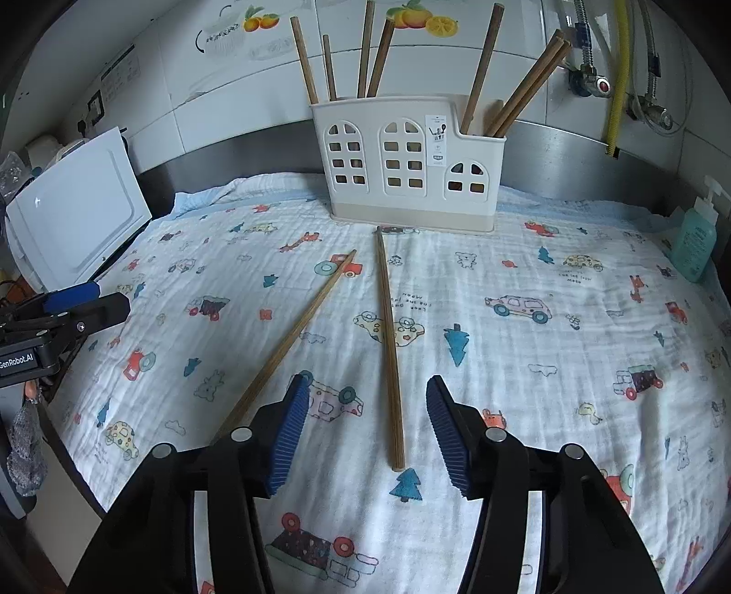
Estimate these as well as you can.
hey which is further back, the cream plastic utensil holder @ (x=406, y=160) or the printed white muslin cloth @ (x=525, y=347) I'd go with the cream plastic utensil holder.
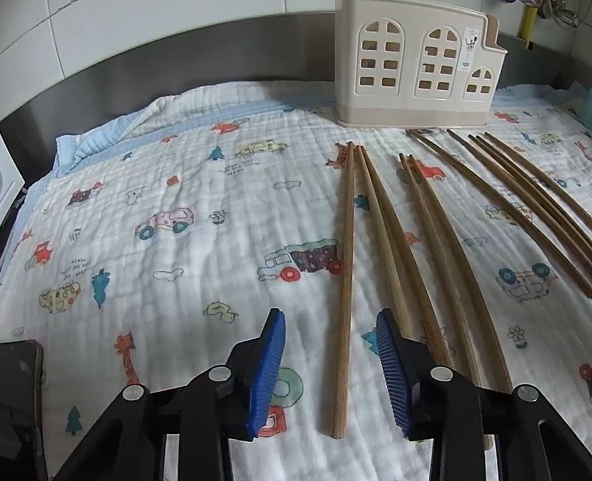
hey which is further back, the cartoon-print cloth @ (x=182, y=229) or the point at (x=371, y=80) I'd go with the point at (x=371, y=80).
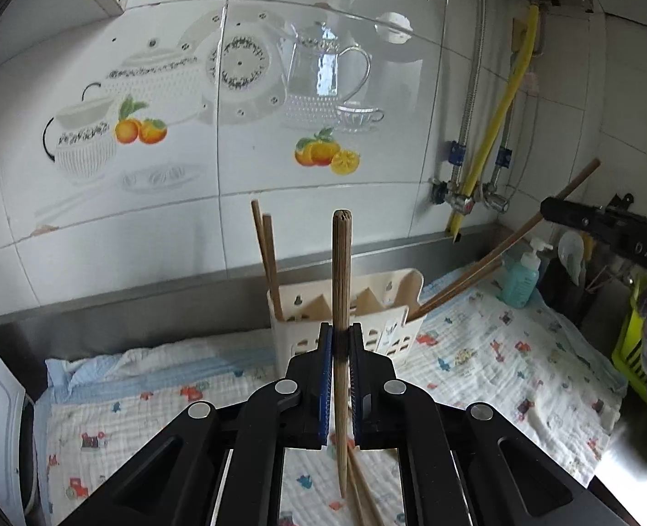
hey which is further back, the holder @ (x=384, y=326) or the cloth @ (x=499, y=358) I'd go with the cloth.
